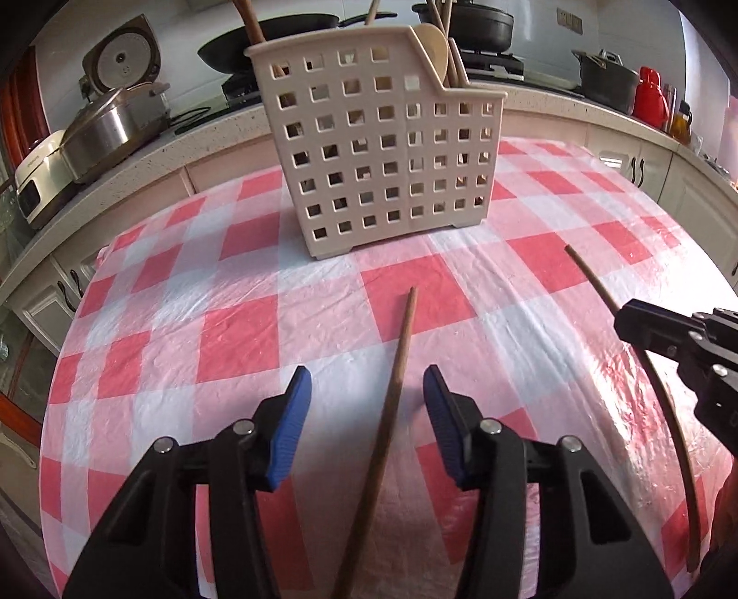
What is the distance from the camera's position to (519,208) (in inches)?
8.77

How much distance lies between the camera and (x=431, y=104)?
130 millimetres

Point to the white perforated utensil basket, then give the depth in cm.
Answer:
(382, 152), 14.9 cm

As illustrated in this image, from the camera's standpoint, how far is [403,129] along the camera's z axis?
140 mm

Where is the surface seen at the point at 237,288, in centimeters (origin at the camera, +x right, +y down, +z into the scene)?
(-9.4, -1.1, 19.1)

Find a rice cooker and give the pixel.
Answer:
(110, 134)

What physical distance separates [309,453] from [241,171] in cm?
36.3

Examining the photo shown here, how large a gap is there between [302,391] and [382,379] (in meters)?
0.043

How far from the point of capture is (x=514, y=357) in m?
0.133

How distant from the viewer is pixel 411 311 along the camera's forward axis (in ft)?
0.516

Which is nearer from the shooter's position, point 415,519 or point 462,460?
point 462,460

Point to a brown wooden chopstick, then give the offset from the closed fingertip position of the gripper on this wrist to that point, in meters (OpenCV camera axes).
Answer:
(401, 341), offset (0.018, -0.015, 0.016)

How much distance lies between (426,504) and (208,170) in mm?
426

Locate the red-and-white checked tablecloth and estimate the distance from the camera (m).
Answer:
[240,322], 0.169 m

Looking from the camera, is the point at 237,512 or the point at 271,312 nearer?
the point at 237,512

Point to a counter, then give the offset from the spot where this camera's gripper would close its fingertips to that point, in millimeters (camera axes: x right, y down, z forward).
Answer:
(152, 156), offset (-283, -228, 127)

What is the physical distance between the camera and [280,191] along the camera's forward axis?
289 mm

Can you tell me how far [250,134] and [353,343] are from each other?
300 millimetres

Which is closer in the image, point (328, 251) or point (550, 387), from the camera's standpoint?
point (550, 387)

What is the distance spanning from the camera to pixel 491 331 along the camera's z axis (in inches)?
5.71

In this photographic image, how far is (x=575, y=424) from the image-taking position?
103 millimetres

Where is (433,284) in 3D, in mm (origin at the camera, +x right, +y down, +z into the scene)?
(40, -12, 172)
